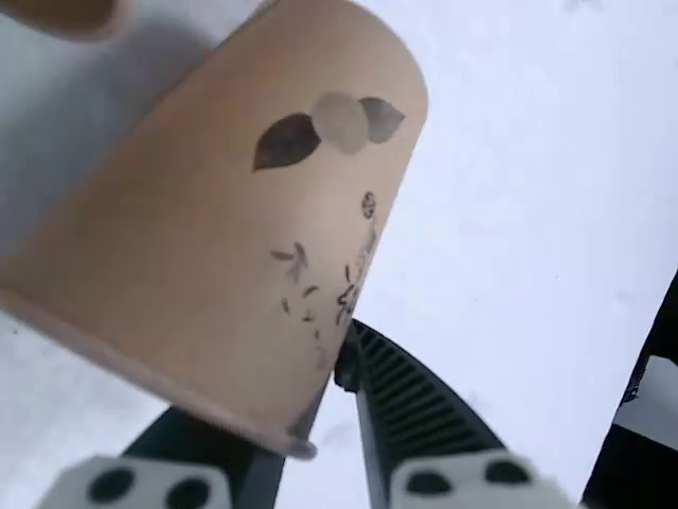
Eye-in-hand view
(1) quick check: point (440, 474) or point (533, 295) closer to cam?
Solution: The closer one is point (440, 474).
(2) I'd like the distance from the camera to point (432, 117).
Solution: It's about 0.196 m away.
(3) the camera and point (511, 428) more than 0.2 m apart? (yes/no)
Solution: yes
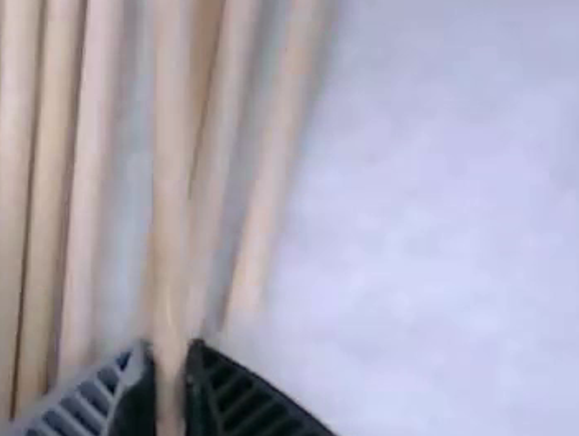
(4) I'd like the distance from the camera to point (25, 7).
Solution: It's about 0.109 m away.
(5) the camera and point (71, 266) more than 0.089 m apart? (yes/no)
Solution: yes
